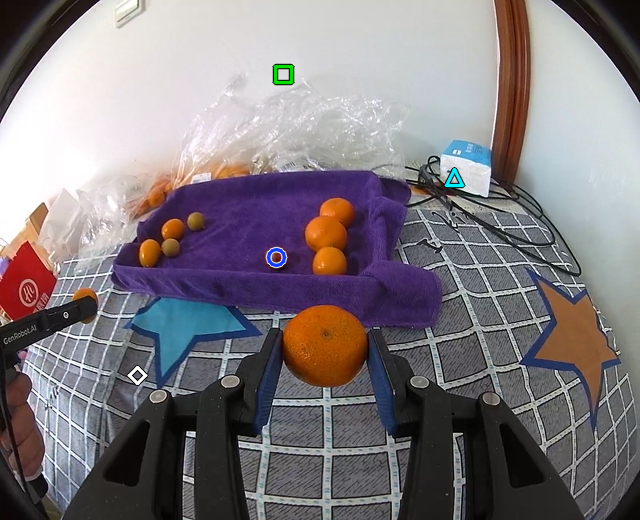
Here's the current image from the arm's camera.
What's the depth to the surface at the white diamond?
169 mm.
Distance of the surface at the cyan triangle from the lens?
340 mm.
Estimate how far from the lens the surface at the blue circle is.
237 mm.
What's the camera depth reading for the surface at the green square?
345 mm.
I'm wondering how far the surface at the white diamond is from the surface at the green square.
510 mm.
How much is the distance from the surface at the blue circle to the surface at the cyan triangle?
311 mm.
